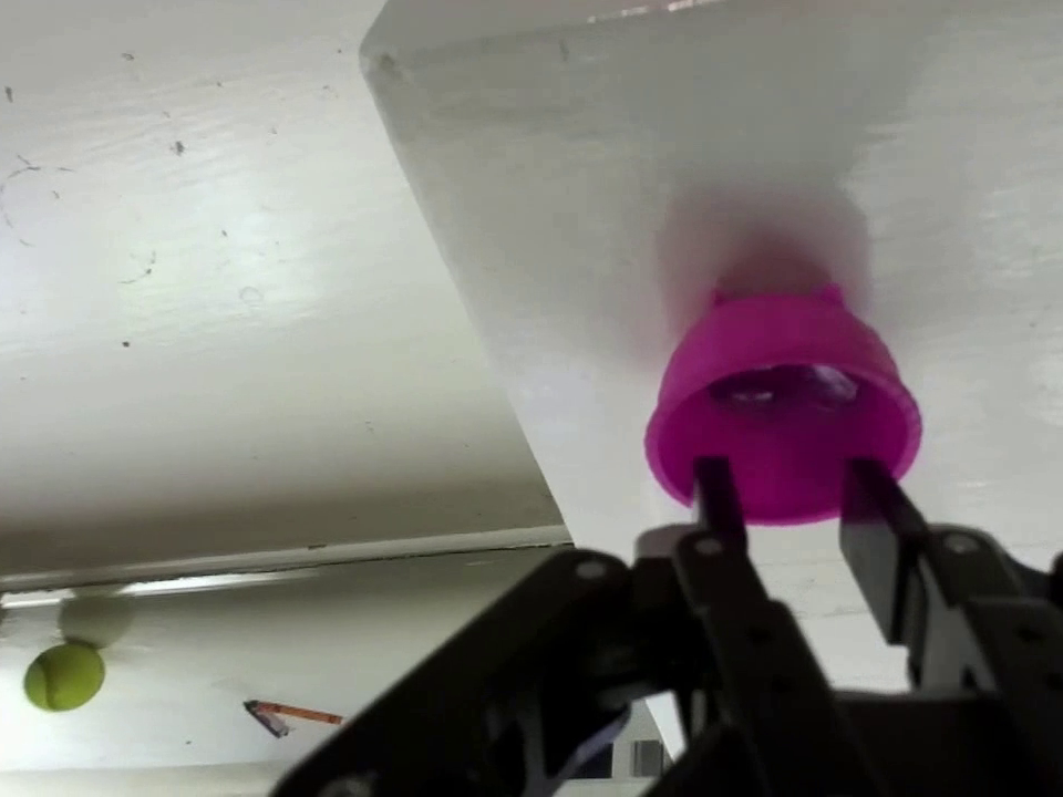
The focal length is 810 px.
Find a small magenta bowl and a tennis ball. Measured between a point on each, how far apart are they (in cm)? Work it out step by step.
Small magenta bowl: pixel (780, 332), depth ≈ 16.5 cm
Tennis ball: pixel (65, 675), depth ≈ 76.5 cm
Offset across the image ≈ 63.5 cm
Depth offset = 76.5 - 16.5 = 60.0 cm
Straight-line distance = √(offset across the image² + depth offset²) = √(63.5² + 60.0²) = 87.4 cm
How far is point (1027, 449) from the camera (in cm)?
23.0
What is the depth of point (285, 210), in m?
0.422
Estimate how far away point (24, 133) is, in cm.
39.5
